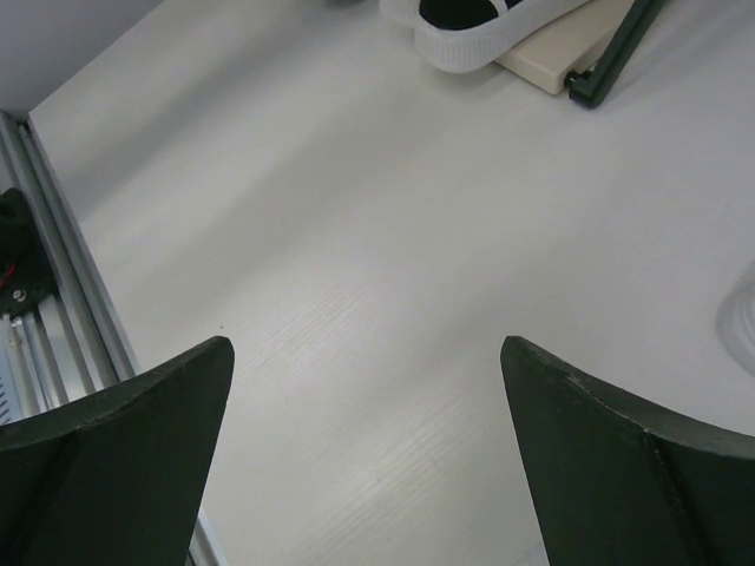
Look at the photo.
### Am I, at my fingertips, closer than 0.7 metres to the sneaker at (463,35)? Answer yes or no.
yes

